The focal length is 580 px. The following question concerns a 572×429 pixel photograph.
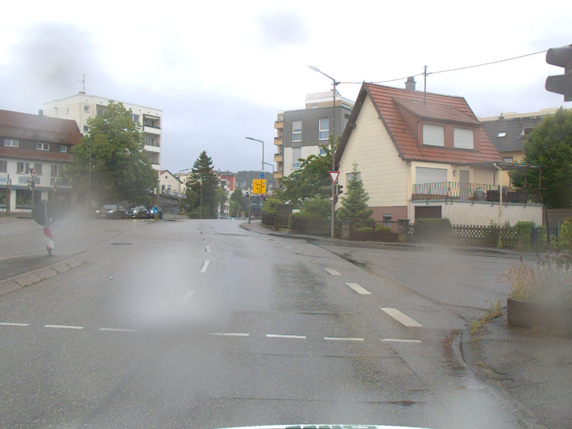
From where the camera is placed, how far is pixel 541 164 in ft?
129

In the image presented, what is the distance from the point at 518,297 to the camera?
7.27 m

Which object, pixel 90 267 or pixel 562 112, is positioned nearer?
pixel 90 267

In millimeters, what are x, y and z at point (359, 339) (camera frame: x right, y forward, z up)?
(888, 6962, -1437)

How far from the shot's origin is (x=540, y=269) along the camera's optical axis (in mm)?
7687

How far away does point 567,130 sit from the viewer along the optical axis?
39.1 m

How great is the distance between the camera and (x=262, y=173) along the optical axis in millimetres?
62608

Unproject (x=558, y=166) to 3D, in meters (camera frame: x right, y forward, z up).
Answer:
(18.58, 38.84, 3.14)

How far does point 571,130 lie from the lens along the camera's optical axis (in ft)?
128

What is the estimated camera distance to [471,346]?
6582 mm

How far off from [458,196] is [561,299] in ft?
92.1

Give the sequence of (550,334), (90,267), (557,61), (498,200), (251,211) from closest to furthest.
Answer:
(557,61) < (550,334) < (90,267) < (498,200) < (251,211)

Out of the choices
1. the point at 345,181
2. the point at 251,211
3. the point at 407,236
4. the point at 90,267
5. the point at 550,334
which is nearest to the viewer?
the point at 550,334

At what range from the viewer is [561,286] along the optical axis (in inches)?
288

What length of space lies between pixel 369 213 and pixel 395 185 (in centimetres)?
288

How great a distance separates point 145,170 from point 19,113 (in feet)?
62.9

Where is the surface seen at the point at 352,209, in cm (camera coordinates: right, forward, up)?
(371, 3221, 26)

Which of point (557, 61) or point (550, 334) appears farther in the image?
point (550, 334)

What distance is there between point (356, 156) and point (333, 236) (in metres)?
7.53

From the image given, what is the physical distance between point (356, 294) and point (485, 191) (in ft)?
87.1

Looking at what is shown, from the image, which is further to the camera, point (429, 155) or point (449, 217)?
point (429, 155)

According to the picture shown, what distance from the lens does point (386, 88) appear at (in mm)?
36275

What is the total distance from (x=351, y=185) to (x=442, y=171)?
574 centimetres
